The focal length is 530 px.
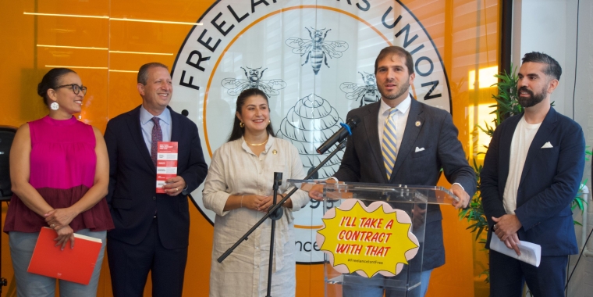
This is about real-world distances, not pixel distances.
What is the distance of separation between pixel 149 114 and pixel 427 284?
209 centimetres

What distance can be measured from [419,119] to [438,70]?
2.23 m

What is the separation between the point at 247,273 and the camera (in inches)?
121

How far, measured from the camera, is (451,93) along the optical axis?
4668mm

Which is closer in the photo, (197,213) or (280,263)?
(280,263)

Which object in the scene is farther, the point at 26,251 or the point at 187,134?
the point at 187,134

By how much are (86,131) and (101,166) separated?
230 millimetres

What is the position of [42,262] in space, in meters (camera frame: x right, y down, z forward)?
(-1.44, 0.64, 3.00)

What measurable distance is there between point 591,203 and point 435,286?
4.70 feet

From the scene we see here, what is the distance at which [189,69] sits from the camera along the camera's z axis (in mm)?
4336

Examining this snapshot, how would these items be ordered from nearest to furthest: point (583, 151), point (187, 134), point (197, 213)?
point (583, 151), point (187, 134), point (197, 213)

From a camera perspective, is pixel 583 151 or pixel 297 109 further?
pixel 297 109

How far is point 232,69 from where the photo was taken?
4.39 m

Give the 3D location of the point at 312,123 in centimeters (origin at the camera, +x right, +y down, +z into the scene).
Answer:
(14, -21, 449)

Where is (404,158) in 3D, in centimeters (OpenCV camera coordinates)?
(52, 5, 253)

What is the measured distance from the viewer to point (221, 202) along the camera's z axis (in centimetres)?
311

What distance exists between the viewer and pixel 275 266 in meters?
3.06

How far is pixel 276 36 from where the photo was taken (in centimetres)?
446

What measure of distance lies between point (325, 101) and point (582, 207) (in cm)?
214

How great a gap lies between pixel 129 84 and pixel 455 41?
9.22 ft

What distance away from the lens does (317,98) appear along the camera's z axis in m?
4.50

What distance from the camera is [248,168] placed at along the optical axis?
126 inches

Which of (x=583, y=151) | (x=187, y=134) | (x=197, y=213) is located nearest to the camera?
(x=583, y=151)
